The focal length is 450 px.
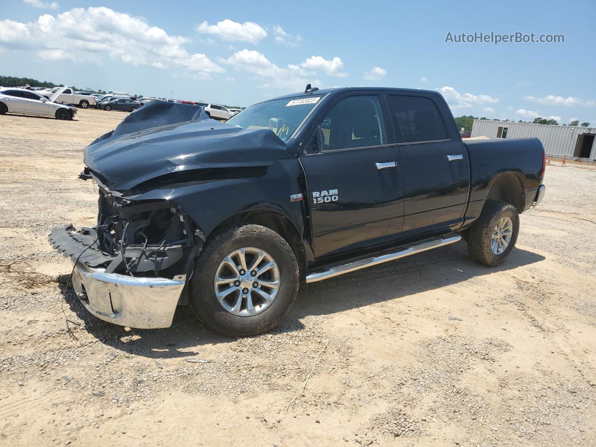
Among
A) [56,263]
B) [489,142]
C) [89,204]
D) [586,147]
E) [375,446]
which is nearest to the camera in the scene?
[375,446]

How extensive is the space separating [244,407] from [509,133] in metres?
45.9

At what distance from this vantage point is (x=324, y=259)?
411cm

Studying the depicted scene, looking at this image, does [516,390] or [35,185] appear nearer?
[516,390]

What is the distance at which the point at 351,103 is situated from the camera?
430cm

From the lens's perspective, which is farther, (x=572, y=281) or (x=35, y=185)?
(x=35, y=185)

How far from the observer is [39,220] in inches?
241

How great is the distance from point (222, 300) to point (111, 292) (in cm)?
79

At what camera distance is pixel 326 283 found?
488cm

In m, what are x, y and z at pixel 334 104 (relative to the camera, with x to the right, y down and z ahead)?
(0.33, -1.10, 4.16)

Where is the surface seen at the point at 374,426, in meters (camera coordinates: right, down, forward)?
(0.46, 1.21, 2.68)

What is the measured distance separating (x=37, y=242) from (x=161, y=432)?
372cm

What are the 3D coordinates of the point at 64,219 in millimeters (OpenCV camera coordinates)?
(-3283, -56, 6293)

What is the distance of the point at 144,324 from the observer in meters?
3.12

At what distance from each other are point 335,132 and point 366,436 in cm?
260

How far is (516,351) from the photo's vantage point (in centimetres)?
372

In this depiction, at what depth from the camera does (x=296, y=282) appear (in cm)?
371

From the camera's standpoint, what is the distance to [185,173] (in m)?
3.25

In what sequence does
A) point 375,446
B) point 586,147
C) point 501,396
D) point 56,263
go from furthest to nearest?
point 586,147 → point 56,263 → point 501,396 → point 375,446

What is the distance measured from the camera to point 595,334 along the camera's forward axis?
163 inches

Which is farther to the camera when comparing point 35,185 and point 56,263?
point 35,185

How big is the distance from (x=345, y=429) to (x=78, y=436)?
147 centimetres

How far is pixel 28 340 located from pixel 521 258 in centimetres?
599
